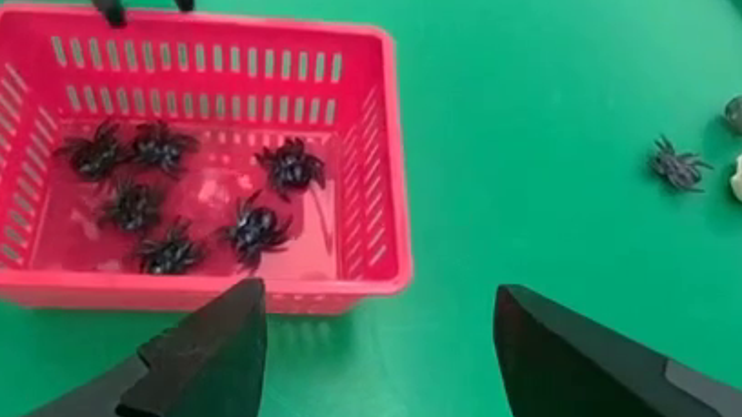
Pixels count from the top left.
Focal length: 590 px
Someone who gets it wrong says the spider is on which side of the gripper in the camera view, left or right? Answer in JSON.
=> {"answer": "left"}
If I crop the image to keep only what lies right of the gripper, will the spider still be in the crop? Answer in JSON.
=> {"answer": "yes"}
